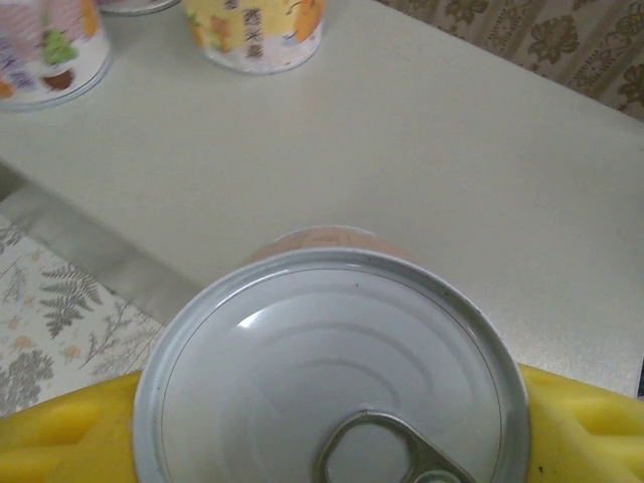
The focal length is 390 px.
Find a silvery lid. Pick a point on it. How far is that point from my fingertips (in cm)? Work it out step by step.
Where the fingertips would meet: pixel (333, 385), depth ≈ 9.4 cm
Silvery lid: pixel (309, 339), depth ≈ 7.1 cm
Forward = object depth − fingertip depth = 7.1 − 9.4 = -2.3 cm
Right of the fingertips ≈ -0.5 cm
Down from the fingertips ≈ -1.7 cm
Distance = √(forward² + right² + down²) = √((-2.3)² + (-0.5)² + (-1.7)²) = 2.9 cm
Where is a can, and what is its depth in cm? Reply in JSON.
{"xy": [247, 35], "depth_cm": 18.9}
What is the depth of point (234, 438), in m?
0.070
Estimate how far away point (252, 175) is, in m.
0.181
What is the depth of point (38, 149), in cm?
17.5
